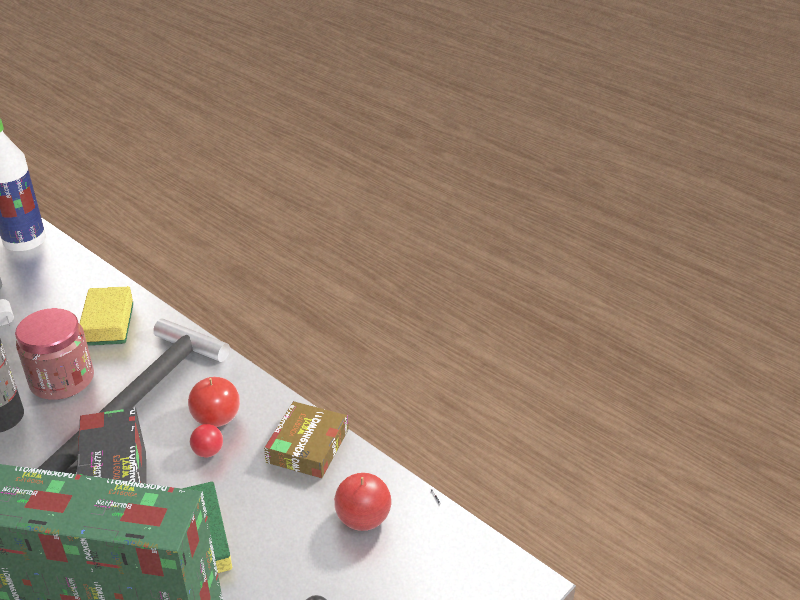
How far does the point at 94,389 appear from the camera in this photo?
4.171 feet

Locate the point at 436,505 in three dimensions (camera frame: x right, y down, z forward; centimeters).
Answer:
(4.2, 23.9, 112.4)

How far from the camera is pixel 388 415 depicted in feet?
7.301

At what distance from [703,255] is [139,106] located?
1.971 metres

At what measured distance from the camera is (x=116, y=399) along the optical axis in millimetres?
1221

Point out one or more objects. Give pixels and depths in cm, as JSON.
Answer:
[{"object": "box", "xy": [306, 439], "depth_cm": 116.7}, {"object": "hammer", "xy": [147, 379], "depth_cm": 125.3}]

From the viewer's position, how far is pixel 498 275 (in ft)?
8.672

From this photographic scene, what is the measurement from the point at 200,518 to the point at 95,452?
1.116 feet

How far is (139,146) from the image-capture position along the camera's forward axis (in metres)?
3.179

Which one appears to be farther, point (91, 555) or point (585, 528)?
point (585, 528)

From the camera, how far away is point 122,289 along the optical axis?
4.546 feet

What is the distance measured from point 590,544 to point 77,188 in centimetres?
190.9

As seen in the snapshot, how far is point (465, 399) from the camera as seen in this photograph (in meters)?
2.268

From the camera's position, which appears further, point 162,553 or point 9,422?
point 9,422

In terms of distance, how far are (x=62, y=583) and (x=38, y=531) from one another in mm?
67

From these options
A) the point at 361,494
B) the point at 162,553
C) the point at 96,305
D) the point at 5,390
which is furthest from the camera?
the point at 96,305

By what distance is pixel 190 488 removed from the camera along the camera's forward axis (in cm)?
110.5

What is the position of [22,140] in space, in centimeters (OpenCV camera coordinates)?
(-125.0, -52.8, 320.5)
